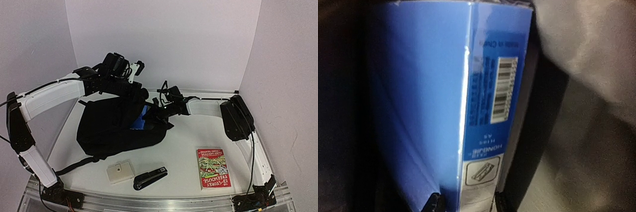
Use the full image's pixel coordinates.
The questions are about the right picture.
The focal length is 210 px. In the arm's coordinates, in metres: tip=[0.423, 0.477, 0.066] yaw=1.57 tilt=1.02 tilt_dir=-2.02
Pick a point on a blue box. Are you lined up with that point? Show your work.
Blue box: pixel (429, 85)
Going straight down, the gripper lands at: (476, 199)
Gap right in the image ≈ 0.002 m
Gap up in the image ≈ 0.057 m
Image right, in the arm's axes = (cos(yaw), sin(yaw)) = (cos(1.57), sin(1.57)) = (0.001, 1.000)
Image up, in the arm's axes = (-sin(yaw), cos(yaw)) = (-1.000, 0.001)
Move = gap right × image right + gap up × image up = 0.002 × (0.001, 1.000) + 0.057 × (-1.000, 0.001) = (-0.057, 0.002) m
Target = tip + move = (0.423, 0.477) + (-0.057, 0.002) = (0.366, 0.479) m
Length of the move = √((-0.057)² + 0.002²) = 0.057 m
Lined up (within 0.02 m)? 0.057 ≥ 0.02, so no
